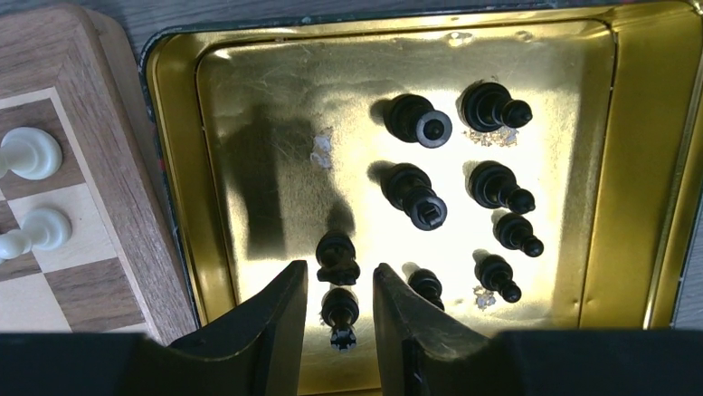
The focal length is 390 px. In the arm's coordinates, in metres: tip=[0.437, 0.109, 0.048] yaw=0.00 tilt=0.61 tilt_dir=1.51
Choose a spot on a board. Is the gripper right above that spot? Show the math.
Board: pixel (52, 83)
Spot straight below the gripper: (337, 266)
Gap right in the picture ≈ -0.095 m
Gap up in the picture ≈ 0.068 m
Picture right, in the arm's axes = (cos(yaw), sin(yaw)) = (cos(0.00), sin(0.00)) = (1.000, 0.000)
Picture up, in the arm's axes = (-sin(yaw), cos(yaw)) = (0.000, 1.000)
Move = gap right × picture right + gap up × picture up = -0.095 × (1.000, 0.000) + 0.068 × (0.000, 1.000) = (-0.095, 0.068) m
Target = tip + move = (0.437, 0.109) + (-0.095, 0.068) = (0.342, 0.177) m
Length of the move = √((-0.095)² + 0.068²) = 0.117 m
Lined up (within 0.02 m)? 0.117 ≥ 0.02, so no
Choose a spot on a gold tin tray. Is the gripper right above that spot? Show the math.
Gold tin tray: pixel (614, 68)
Spot straight below the gripper: (337, 266)
Gap right in the picture ≈ 0.114 m
Gap up in the picture ≈ 0.075 m
Picture right, in the arm's axes = (cos(yaw), sin(yaw)) = (cos(0.00), sin(0.00)) = (1.000, 0.000)
Picture up, in the arm's axes = (-sin(yaw), cos(yaw)) = (0.000, 1.000)
Move = gap right × picture right + gap up × picture up = 0.114 × (1.000, 0.000) + 0.075 × (0.000, 1.000) = (0.114, 0.075) m
Target = tip + move = (0.437, 0.109) + (0.114, 0.075) = (0.551, 0.184) m
Length of the move = √(0.114² + 0.075²) = 0.136 m
Lined up (within 0.02 m)? 0.136 ≥ 0.02, so no
